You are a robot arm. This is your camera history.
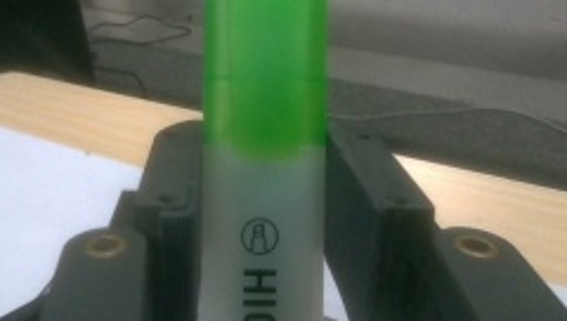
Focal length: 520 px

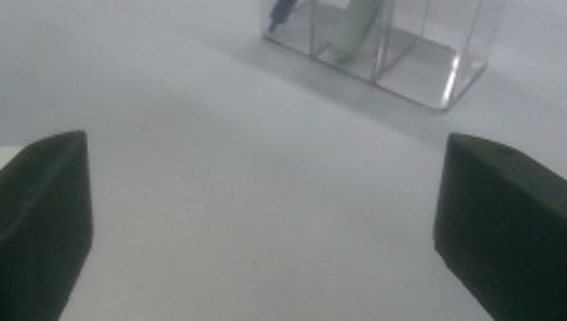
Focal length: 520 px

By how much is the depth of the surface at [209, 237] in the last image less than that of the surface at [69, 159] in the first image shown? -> 5.3 inches.
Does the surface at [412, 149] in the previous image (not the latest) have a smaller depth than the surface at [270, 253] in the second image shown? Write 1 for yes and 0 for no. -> 0
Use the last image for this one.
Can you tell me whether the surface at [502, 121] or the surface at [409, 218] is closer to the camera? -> The surface at [409, 218].
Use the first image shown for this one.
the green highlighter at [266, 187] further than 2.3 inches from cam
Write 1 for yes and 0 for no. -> 1
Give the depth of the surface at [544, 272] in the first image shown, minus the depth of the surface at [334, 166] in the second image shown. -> 2.6 inches.
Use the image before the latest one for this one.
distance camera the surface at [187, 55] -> 71.9 inches.
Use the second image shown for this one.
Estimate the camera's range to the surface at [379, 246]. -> 9.0 inches.
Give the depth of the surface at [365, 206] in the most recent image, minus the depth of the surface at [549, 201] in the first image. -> -5.0 inches.
